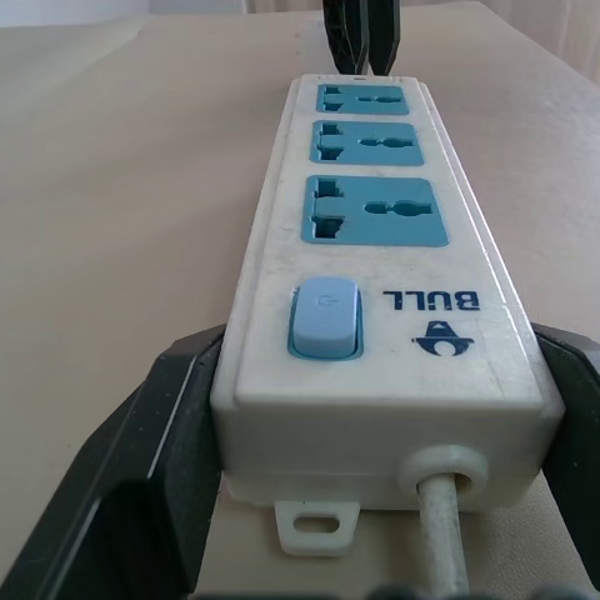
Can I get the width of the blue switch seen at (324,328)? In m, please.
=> 0.011 meters
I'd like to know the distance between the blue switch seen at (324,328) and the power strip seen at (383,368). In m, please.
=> 0.012 meters
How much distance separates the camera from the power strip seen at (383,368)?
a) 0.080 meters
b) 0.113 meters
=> a
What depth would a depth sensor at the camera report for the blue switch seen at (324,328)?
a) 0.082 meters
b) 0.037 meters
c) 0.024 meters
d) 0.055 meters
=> a
